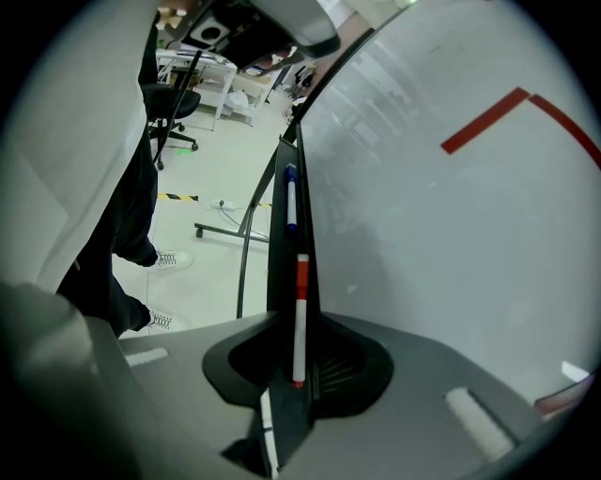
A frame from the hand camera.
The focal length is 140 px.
- Tell me how far into the scene the point at (285,226) sits, measured from the camera. Reply in plain English.
- Maybe 15.2 cm.
- What's the distance to the point at (197,146) from the camera position? Reply in plain English.
- Looks like 92.8 cm.
- Is it the case that the point at (306,127) is closer to the camera than the point at (224,255)?
- Yes.
